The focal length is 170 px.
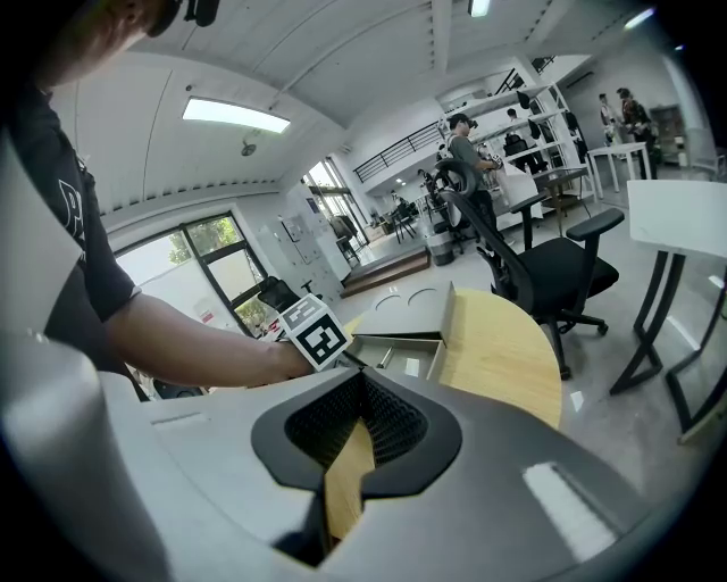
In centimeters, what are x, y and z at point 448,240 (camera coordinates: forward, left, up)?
(226.6, -118.5, 64.2)

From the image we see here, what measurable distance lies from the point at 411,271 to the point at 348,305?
1223 millimetres

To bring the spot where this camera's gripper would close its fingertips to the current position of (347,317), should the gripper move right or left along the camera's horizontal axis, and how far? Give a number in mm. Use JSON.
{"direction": "left", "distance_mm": 262}

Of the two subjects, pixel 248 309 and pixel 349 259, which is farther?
pixel 349 259

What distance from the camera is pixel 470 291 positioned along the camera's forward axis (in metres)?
0.414

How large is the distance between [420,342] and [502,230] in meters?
2.868

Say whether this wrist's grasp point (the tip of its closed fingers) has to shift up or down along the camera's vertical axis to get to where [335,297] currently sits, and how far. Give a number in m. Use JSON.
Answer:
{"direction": "down", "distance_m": 0.178}

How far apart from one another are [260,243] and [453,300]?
3.137 meters

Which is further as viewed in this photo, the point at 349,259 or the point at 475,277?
the point at 349,259

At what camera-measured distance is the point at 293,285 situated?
2.797m

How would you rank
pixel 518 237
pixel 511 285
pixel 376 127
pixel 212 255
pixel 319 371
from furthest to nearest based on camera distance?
pixel 376 127 > pixel 212 255 > pixel 518 237 > pixel 511 285 > pixel 319 371

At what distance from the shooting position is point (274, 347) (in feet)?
0.740

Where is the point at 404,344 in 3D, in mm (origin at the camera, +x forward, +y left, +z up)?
(355, -87, -129)

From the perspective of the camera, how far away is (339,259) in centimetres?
377.2

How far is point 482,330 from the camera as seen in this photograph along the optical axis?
0.298 metres

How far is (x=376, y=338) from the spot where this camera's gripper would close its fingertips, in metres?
0.305

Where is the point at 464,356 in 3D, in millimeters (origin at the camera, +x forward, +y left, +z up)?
(275, -181, -129)

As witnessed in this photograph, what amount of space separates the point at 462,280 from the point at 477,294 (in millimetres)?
1623

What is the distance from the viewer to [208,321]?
1.927 meters

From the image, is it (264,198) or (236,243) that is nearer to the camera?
(236,243)

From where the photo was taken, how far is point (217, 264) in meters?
2.299

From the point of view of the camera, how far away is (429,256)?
2.843 metres

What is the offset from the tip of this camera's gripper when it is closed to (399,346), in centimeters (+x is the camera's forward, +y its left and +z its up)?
(26.1, -8.4, -8.3)

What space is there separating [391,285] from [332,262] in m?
1.470

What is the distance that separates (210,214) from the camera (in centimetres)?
221.9

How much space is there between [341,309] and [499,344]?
2770 mm

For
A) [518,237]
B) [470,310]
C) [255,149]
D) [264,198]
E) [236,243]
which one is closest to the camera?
[470,310]
